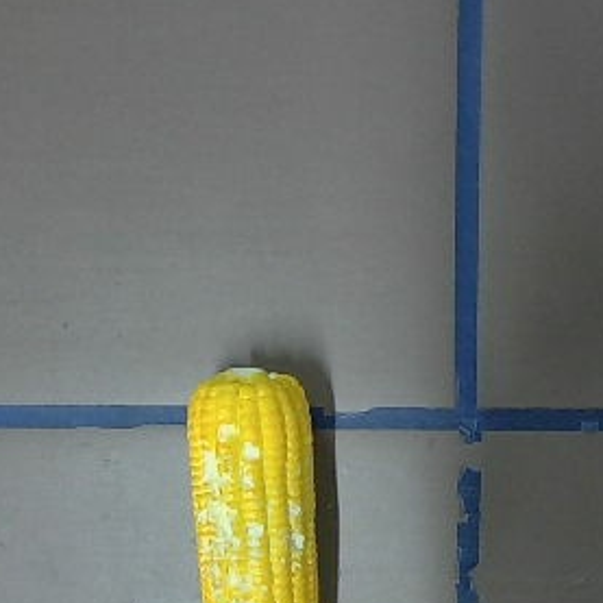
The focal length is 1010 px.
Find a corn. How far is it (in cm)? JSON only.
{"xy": [257, 575], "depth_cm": 40.2}
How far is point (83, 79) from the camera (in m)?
0.42
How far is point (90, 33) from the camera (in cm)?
41.5
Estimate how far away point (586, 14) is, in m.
0.41
